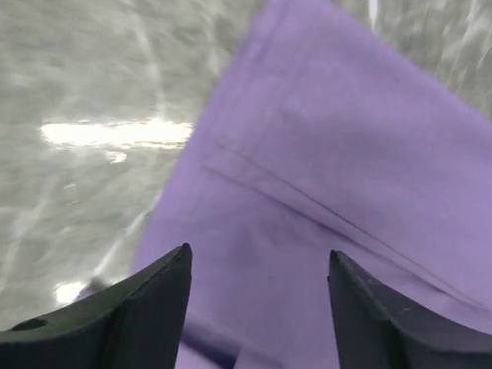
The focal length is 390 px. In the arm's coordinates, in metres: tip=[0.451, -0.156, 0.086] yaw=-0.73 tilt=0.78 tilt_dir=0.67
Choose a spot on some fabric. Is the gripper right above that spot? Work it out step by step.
Fabric: pixel (327, 145)
Spot straight below the gripper: (244, 228)
Gap right in the picture ≈ 0.047 m
Gap up in the picture ≈ 0.048 m
Picture right, in the arm's axes = (cos(yaw), sin(yaw)) = (cos(-0.73), sin(-0.73)) = (0.745, -0.667)
Picture up, in the arm's axes = (-sin(yaw), cos(yaw)) = (0.667, 0.745)
Move = gap right × picture right + gap up × picture up = 0.047 × (0.745, -0.667) + 0.048 × (0.667, 0.745) = (0.067, 0.004) m
Goal = tip + move = (0.451, -0.156) + (0.067, 0.004) = (0.518, -0.152) m
Distance to move = √(0.067² + 0.004²) = 0.067 m
Lined up (within 0.02 m)? 0.067 ≥ 0.02, so no
